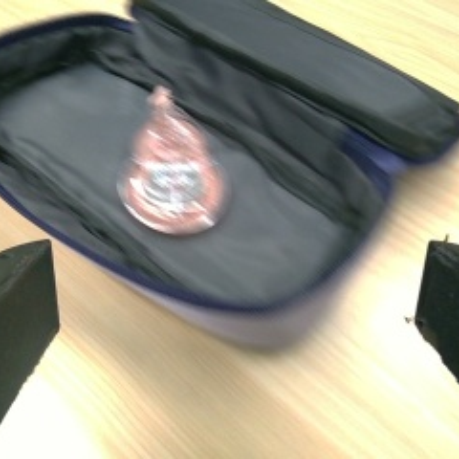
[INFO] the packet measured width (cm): 5.3
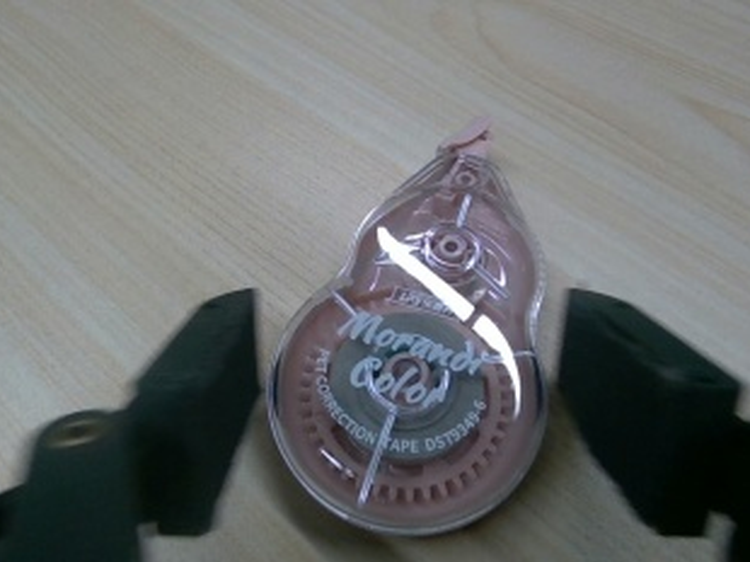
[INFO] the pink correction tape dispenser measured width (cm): 4.3
